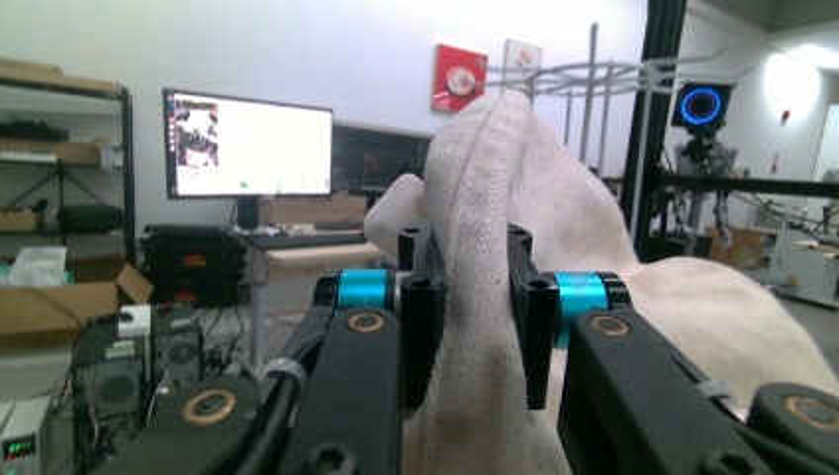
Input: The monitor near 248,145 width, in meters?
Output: 0.38 m
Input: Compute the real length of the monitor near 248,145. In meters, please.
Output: 0.60 m
